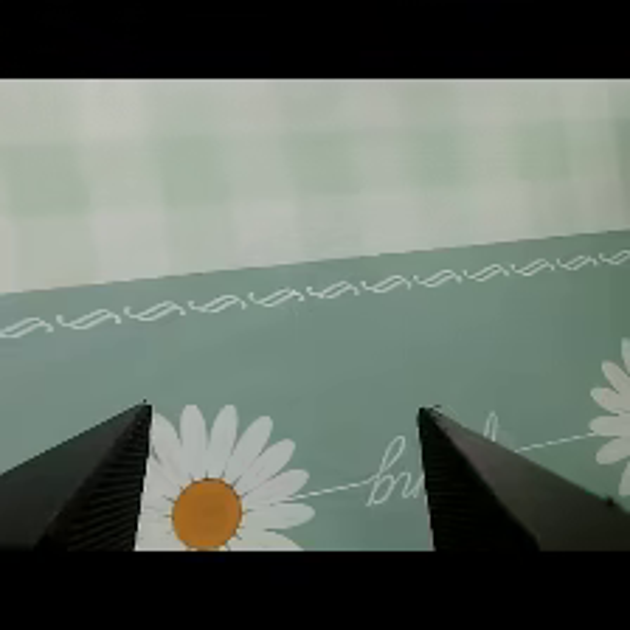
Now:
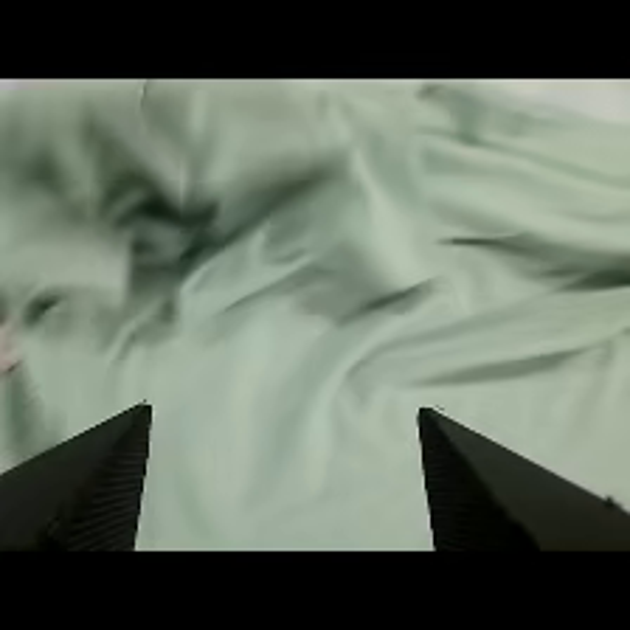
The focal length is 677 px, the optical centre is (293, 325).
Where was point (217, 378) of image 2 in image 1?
[162, 146]
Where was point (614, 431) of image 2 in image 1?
[598, 175]
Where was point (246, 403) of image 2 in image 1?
[194, 167]
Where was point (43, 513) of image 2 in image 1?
on the gripper
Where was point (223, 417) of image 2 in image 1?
[174, 181]
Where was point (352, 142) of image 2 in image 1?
out of view
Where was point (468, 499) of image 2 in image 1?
on the gripper
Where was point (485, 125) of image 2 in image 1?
out of view
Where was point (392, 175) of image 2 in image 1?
out of view
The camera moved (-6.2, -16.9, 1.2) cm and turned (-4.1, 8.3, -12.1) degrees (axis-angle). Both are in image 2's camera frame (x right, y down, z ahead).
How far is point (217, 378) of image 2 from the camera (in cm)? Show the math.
In image 1: (162, 146)
Lens distortion: small
Without the rotation = (162, 146) rotated by (4.1, -8.3, 12.1) degrees = (102, 50)
Parallax in y = 50 − 378 = -328 px
Pixels from centre = 50 − 325 = -275 px
Depth = (focal length × move down − pixels from centre × move ahead) ÷ parallax = (677 × (-16.9) − (-275) × 1.2) ÷ (-328) = (-11441.3 − (-330)) ÷ (-328) = -11111.3 ÷ (-328) = 33.9 cm
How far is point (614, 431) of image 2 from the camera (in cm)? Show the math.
In image 1: (598, 175)
Lens distortion: small
Without the rotation = (598, 175) rotated by (4.1, -8.3, 12.1) degrees = (519, 188)
Parallax in y = 188 − 431 = -243 px
Pixels from centre = 188 − 325 = -137 px
Depth = (focal length × move down − pixels from centre × move ahead) ÷ parallax = (677 × (-16.9) − (-137) × 1.2) ÷ (-243) = (-11441.3 − (-164.4)) ÷ (-243) = -11276.9 ÷ (-243) = 46.4 cm
